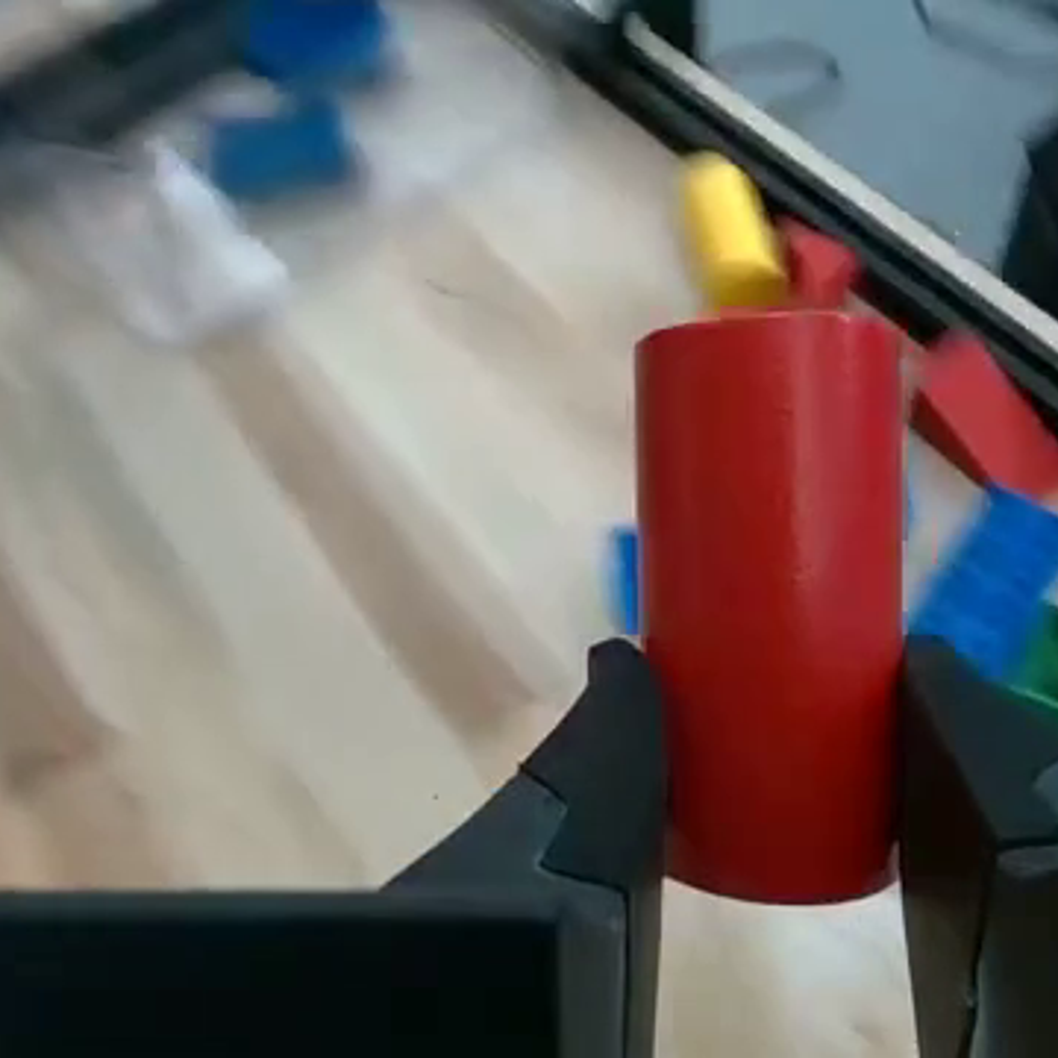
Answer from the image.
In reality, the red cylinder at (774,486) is 26 mm wide.
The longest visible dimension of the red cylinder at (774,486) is 57 mm.
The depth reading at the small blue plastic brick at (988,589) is 296 mm.
